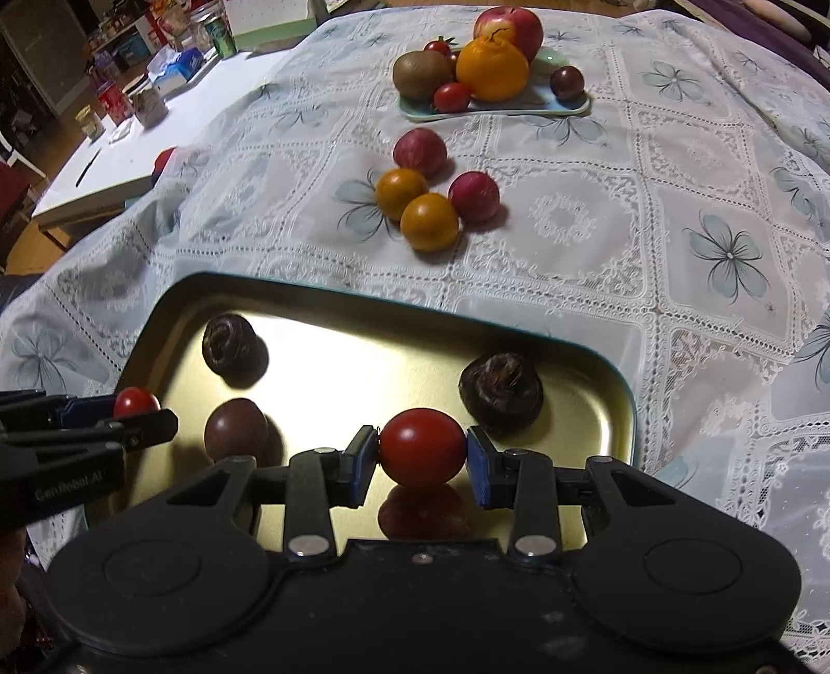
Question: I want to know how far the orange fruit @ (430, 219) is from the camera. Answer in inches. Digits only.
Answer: 9.4

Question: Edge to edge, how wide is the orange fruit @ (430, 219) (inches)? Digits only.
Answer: 1.5

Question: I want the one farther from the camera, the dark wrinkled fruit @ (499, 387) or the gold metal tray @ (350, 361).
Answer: gold metal tray

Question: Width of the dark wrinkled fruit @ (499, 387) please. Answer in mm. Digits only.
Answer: 43

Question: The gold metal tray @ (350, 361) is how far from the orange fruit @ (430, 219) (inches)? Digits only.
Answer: 4.1

